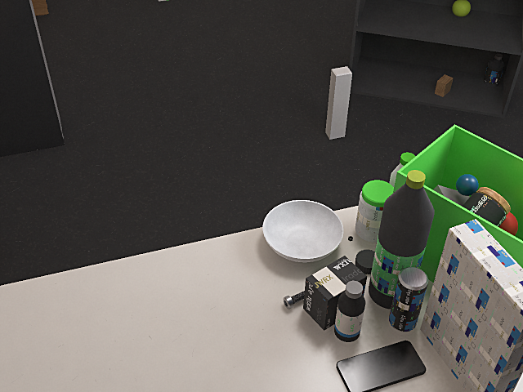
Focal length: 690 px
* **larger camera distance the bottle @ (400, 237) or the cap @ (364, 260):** cap
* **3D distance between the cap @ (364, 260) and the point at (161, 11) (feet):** 8.3
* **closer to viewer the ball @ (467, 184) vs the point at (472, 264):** point at (472, 264)
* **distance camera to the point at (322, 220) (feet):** 4.9
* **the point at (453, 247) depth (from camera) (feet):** 3.7
